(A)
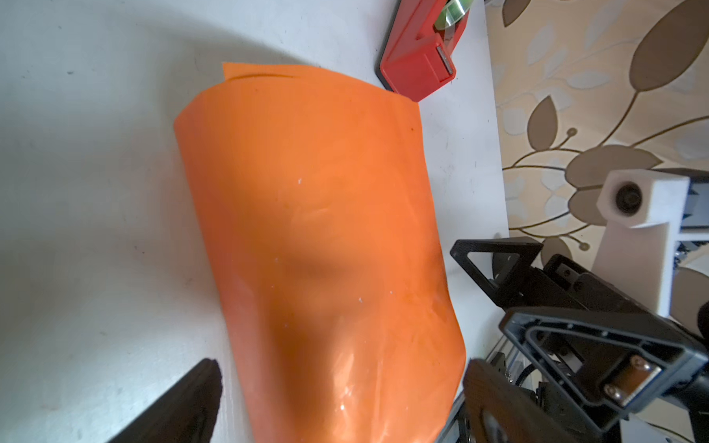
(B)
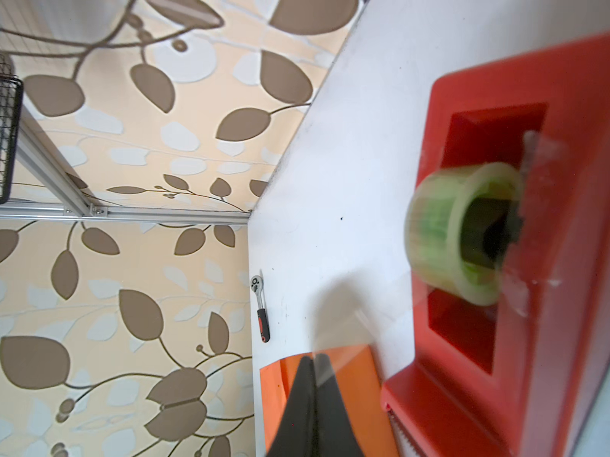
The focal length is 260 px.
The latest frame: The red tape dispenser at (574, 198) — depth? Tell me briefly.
Roughly 6 cm from the viewpoint.
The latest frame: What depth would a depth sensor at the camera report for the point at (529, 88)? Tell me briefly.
The camera is 7 cm from the point at (529, 88).
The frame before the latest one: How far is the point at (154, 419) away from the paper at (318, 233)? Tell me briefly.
Straight line: 7 cm.
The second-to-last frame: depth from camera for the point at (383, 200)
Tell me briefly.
Depth: 14 cm.
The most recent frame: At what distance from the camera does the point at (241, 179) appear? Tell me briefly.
Somewhere near 64 cm.
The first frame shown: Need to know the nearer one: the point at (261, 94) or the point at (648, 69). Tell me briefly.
The nearer one is the point at (261, 94).
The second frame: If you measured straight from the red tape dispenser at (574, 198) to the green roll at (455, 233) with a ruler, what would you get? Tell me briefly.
They're about 3 cm apart.
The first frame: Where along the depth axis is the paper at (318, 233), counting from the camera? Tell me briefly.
It's roughly 11 cm from the lens.
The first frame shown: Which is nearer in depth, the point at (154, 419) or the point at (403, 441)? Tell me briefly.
The point at (154, 419), I think.
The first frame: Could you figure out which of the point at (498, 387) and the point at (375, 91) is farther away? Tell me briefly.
I think the point at (375, 91).
